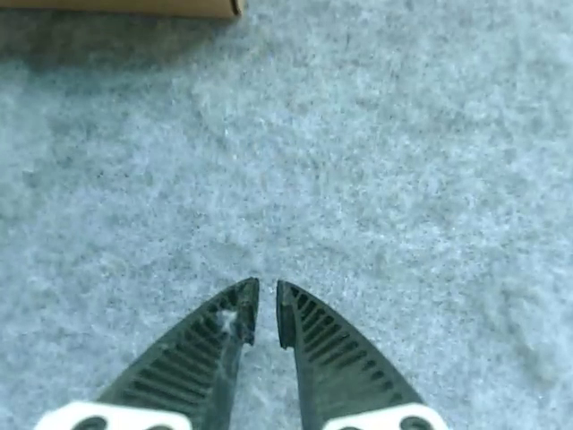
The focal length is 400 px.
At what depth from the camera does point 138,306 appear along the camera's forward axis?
13.4 centimetres

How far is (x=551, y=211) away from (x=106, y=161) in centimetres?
15.6

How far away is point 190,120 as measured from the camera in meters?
0.14

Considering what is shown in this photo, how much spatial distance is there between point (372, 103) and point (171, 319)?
0.10 m

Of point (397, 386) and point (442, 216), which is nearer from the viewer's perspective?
point (397, 386)

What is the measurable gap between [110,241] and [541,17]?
0.18 meters

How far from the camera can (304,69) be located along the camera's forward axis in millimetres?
148

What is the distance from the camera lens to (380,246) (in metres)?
0.14

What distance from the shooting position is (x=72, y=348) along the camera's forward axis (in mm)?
131

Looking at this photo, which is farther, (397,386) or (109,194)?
(109,194)

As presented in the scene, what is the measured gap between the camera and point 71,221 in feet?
0.45

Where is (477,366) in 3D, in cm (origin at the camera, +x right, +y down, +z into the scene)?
(5.9, 4.9, 13.3)

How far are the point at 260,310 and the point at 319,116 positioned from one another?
7.1cm

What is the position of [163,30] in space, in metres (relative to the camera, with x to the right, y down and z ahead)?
(-0.049, -0.069, 0.150)

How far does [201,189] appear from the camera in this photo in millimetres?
140

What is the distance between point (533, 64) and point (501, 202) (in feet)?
0.18

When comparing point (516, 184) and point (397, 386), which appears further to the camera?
point (516, 184)

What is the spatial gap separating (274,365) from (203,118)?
8.8 centimetres

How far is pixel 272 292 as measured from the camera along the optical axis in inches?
5.34

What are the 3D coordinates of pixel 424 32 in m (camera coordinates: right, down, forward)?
(0.048, -0.068, 0.150)

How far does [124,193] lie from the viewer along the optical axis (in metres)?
0.14
